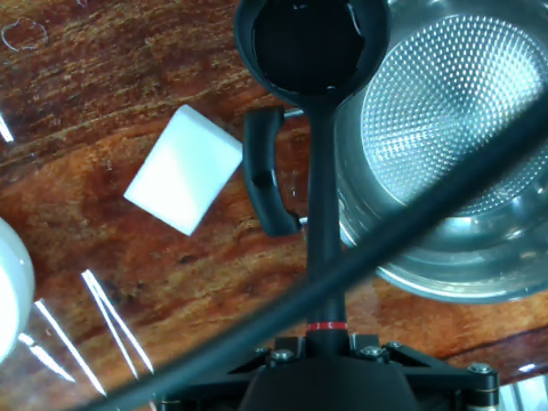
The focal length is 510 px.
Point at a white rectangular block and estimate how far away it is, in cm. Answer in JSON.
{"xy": [195, 155], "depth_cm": 47.0}
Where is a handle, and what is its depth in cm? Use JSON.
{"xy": [279, 223], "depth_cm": 41.4}
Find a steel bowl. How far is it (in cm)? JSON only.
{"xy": [480, 53], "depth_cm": 46.4}
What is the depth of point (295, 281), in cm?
55.4
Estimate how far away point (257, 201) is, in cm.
40.3
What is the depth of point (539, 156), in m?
0.50
